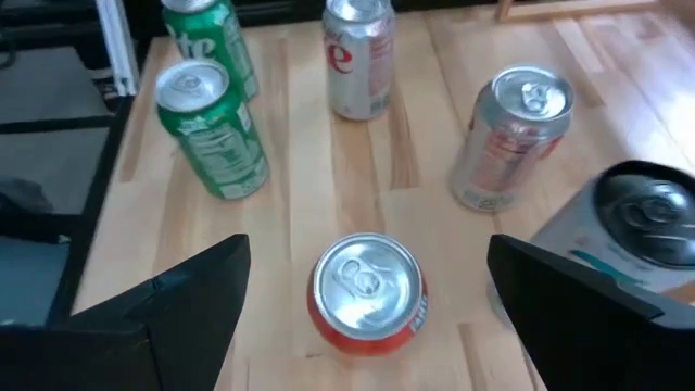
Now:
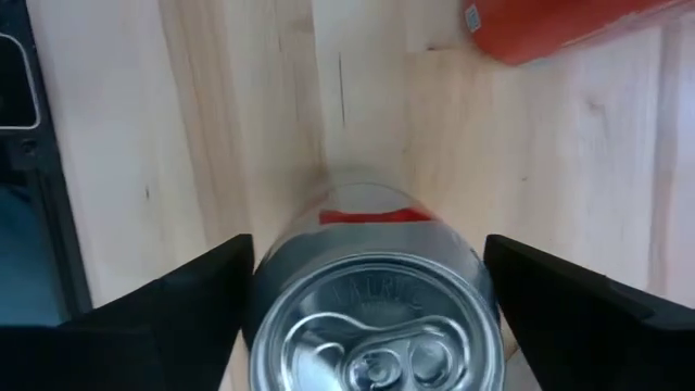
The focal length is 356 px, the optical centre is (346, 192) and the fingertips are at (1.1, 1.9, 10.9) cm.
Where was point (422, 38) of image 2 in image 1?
[303, 347]
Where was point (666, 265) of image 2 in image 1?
out of view
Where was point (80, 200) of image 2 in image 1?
out of view
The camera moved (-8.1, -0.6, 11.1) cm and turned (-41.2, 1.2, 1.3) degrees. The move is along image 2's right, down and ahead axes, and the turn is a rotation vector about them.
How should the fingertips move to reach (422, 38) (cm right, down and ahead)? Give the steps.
Same point in image 1: (303, 347)
Lens distortion: small
With the camera's turn undone = (303, 347) rotated by (41.2, -1.2, -1.3) degrees = (297, 80)
Parallax in x = 297 - 422 = -125 px
Pixels from centre = 297 - 346 = -49 px
Depth = (focal length * move right - pixels from centre * move ahead) / parallax = (356 * (-8.1) - (-49) * 11.1) / (-125) = (-2883.6 - (-543.9)) / (-125) = -2339.7 / (-125) = 18.7 cm
Right of the camera ~ 4.1 cm
Down from the camera ~ -8.2 cm
Offset = (right, down, depth) - fingertips = (4.1, -8.2, 18.7) - (1.1, 1.9, 10.9) = (3.0, -10.1, 7.8) cm
If I closed now, would that point be between the fingertips? no
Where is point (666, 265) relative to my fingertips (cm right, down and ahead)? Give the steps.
Same point in image 1: out of view, so can't triangulate
Estimated depth ~ 19.9 cm
Right of the camera ~ 18.2 cm
Down from the camera ~ 4.1 cm
Offset = (right, down, depth) - fingertips = (18.2, 4.1, 19.9) - (1.1, 1.9, 10.9) = (17.1, 2.2, 9.0) cm
If I closed now, would that point be between the fingertips? no
